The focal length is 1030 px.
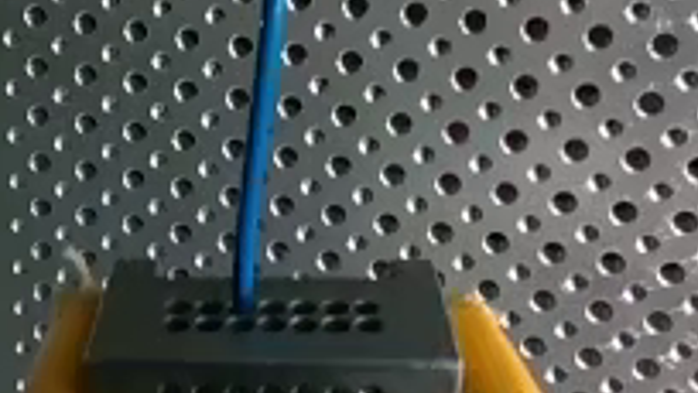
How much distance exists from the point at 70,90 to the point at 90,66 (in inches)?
0.52

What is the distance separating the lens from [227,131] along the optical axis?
1.256 feet

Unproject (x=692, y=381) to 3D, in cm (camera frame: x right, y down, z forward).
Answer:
(12.6, 6.8, 39.4)

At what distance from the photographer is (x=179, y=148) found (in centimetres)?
39.0

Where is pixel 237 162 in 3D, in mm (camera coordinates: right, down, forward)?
(-42, -13, 388)

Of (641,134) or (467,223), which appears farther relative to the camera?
(467,223)

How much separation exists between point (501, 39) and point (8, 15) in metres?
0.18

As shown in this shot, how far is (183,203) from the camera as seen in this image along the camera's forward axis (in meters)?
0.40

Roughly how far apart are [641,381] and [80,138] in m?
0.23

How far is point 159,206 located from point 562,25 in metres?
0.17

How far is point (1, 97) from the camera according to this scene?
1.290 feet

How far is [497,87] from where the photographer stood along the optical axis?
359 millimetres

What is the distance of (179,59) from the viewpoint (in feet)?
1.23

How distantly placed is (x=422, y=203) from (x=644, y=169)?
0.08 meters

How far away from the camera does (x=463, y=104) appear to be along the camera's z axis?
0.36 metres

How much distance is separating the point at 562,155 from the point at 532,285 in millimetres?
52

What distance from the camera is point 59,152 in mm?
399

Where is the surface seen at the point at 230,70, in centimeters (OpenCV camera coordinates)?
(-4.3, -4.6, 37.2)

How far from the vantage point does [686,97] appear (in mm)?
350
